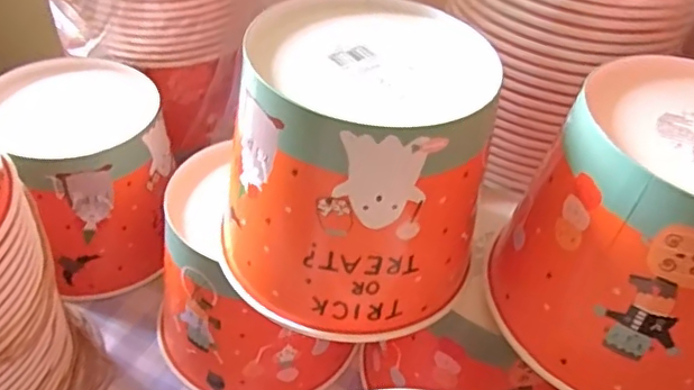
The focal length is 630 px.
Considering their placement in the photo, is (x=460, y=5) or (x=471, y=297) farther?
(x=460, y=5)

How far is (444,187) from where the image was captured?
30.7 cm

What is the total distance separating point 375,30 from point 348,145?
107 mm

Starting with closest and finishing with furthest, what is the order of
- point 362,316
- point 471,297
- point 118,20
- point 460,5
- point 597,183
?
point 597,183 → point 362,316 → point 471,297 → point 460,5 → point 118,20

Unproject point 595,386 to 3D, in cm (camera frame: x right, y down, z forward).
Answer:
(13.2, 10.1, 33.1)

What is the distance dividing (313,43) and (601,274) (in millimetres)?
189

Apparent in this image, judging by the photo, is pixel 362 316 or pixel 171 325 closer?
pixel 362 316

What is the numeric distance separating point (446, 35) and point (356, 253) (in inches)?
5.32

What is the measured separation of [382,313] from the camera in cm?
34.6

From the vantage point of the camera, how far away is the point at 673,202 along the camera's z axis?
26.9cm

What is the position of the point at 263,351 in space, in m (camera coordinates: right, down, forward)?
(-0.057, 0.106, 0.432)

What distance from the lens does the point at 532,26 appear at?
38.2 centimetres

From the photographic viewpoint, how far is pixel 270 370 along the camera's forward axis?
1.459 ft

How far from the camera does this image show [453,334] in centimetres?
42.0

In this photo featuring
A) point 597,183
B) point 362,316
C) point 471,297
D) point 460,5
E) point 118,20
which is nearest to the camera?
point 597,183

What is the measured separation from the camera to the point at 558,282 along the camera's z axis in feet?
1.073

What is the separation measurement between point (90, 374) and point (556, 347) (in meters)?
0.332

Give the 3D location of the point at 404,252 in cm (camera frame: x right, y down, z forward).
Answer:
(3.0, 2.9, 32.3)

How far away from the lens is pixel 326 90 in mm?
308

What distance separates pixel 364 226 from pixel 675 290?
14.6 centimetres

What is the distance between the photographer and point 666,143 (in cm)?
30.7

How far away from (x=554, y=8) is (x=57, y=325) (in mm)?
382

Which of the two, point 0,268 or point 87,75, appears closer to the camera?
point 0,268
